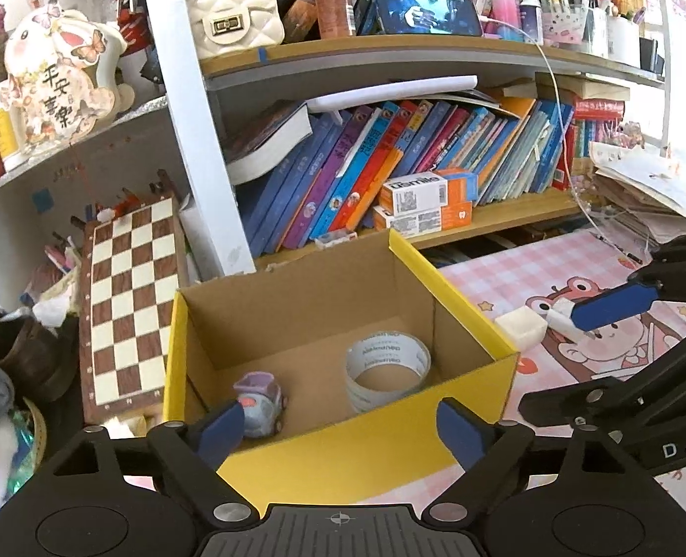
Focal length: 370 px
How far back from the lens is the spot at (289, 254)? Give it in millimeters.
539 millimeters

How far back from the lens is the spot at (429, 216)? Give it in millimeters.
525 millimeters

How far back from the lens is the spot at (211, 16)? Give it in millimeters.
306 millimeters

